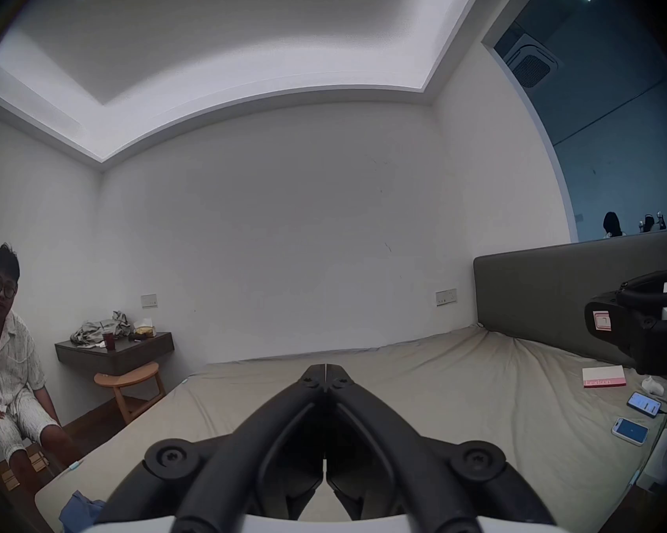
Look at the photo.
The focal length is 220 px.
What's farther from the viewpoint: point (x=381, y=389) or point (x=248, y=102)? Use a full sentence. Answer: Of point (x=381, y=389) and point (x=248, y=102), the more remote from the camera is point (x=248, y=102).
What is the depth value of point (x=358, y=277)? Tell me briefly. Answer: From the lens, point (x=358, y=277) is about 4.7 feet away.
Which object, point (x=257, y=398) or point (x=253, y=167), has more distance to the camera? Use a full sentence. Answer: From the camera's viewpoint, the farther of point (x=257, y=398) and point (x=253, y=167) is point (x=253, y=167).
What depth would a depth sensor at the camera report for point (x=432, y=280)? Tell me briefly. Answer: By my estimate, point (x=432, y=280) is 4.8 feet from the camera.
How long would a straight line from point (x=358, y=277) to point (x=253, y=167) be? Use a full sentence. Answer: Measured point to point, point (x=358, y=277) and point (x=253, y=167) are 3.5 feet apart.
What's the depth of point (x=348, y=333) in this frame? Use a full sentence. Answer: From where the picture was taken, point (x=348, y=333) is about 4.6 feet away.
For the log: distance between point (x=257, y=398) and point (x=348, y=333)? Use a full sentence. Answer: Point (x=348, y=333) lies at a distance from point (x=257, y=398) of about 2.4 feet.
